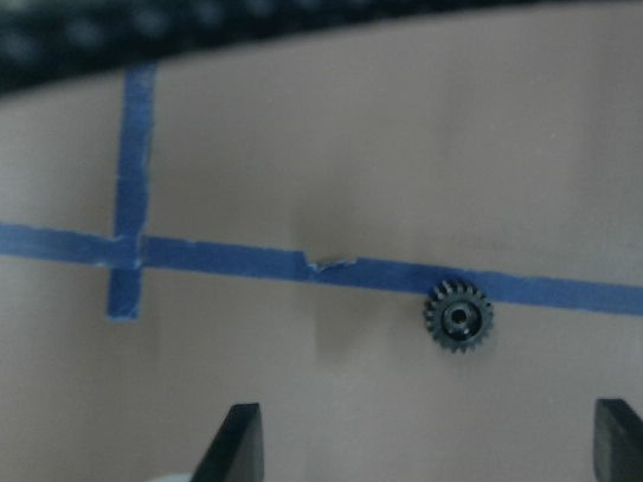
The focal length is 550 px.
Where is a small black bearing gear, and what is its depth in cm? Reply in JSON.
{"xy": [458, 309], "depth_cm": 17.6}
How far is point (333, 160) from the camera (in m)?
0.172
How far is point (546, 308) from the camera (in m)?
0.184
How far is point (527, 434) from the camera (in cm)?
18.9
